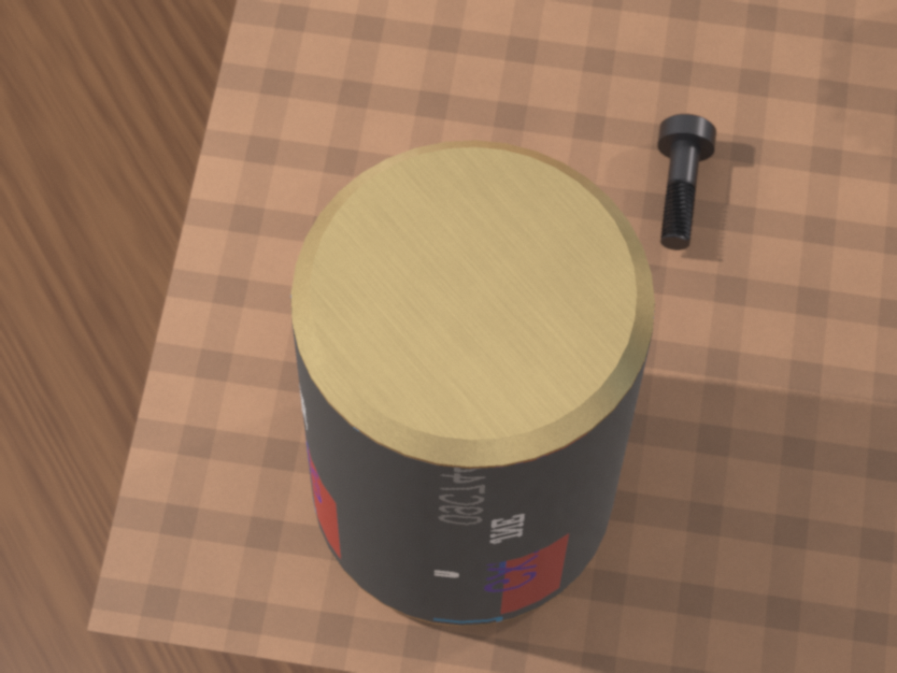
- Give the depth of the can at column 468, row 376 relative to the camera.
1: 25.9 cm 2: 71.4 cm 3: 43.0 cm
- 3
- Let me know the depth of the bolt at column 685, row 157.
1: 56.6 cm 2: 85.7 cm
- 1
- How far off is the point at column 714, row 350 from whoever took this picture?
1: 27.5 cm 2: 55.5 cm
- 2
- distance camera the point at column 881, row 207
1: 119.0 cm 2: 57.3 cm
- 2
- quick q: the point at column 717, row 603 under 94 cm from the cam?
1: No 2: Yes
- 2
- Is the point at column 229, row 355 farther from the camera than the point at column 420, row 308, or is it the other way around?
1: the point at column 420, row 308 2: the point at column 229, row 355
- 2
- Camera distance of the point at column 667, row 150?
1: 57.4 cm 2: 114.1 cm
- 1
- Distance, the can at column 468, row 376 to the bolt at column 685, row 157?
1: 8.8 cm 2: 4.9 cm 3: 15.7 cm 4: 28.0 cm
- 3
